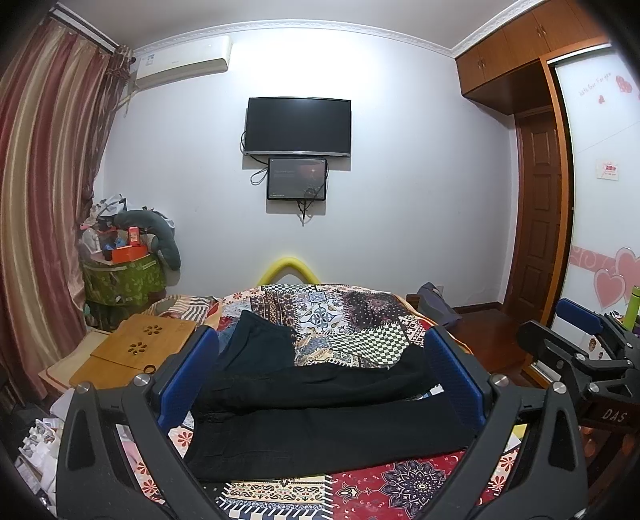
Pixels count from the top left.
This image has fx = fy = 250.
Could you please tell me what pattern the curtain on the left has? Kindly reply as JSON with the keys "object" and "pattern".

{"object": "curtain", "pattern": "vertical stripes"}

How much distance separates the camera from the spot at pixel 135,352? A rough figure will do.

0.6 meters

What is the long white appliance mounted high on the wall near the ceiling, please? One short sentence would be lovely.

It is an air conditioner.

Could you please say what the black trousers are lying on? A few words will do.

On the patterned bedspread

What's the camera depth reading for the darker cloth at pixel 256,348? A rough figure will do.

0.7 meters

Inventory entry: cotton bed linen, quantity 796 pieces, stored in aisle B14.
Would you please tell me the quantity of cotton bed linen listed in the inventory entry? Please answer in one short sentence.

The listed quantity is 796 pieces.

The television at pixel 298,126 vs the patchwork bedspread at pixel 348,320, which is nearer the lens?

the patchwork bedspread

